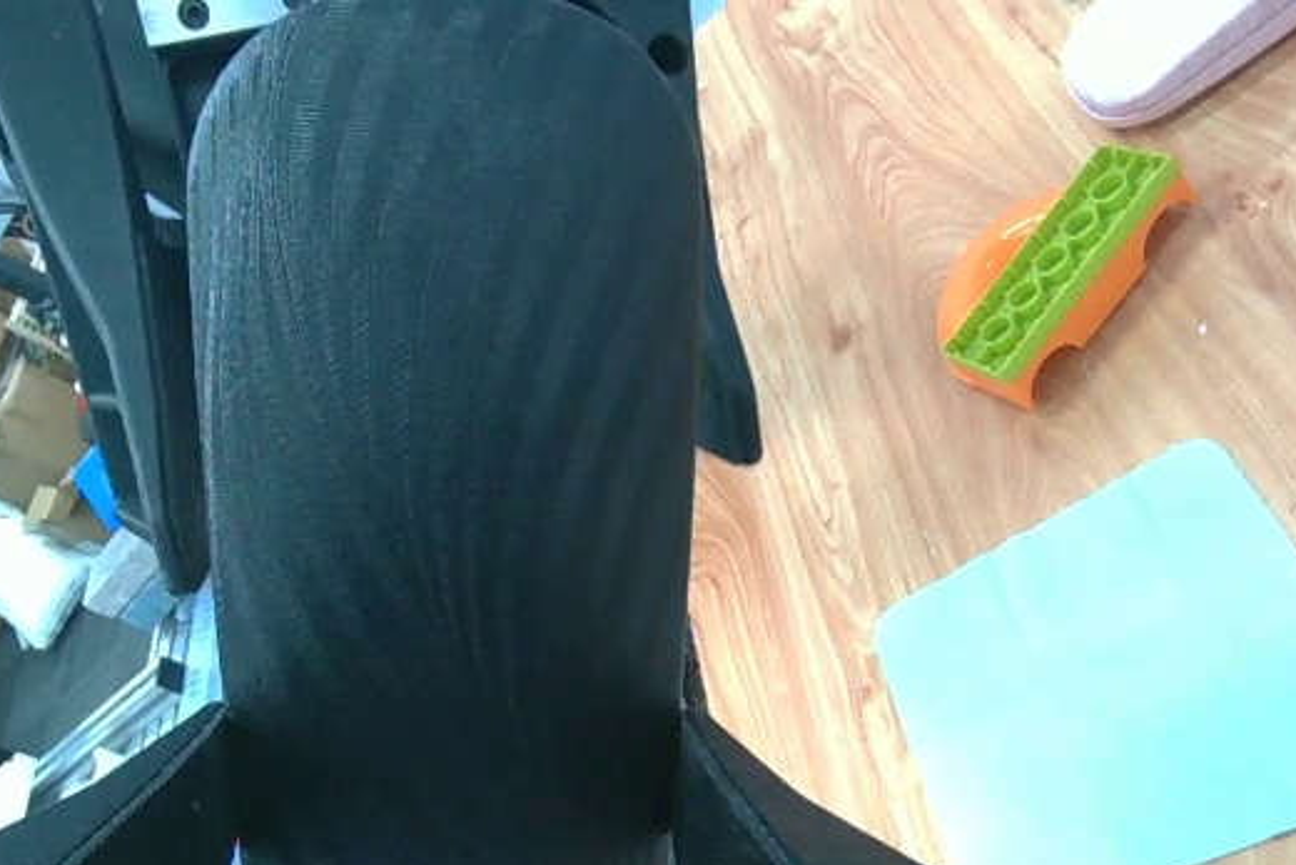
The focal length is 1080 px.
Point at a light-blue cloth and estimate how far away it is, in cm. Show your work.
Position in the image: (1157, 711)
Opposite edges: (1082, 501), (1210, 858)
Span in the image = √((1210 − 1082)² + (858 − 501)²) = 379 px
True span ≈ 13.1 cm
Distance from the camera = focal length × true span / span in the image = 1080 × 13.1 / 379 = 37.3 cm
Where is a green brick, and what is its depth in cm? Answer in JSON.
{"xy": [1112, 193], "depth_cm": 39.0}
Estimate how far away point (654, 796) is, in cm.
13.9
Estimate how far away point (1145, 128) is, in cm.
42.6
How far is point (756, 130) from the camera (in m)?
0.62
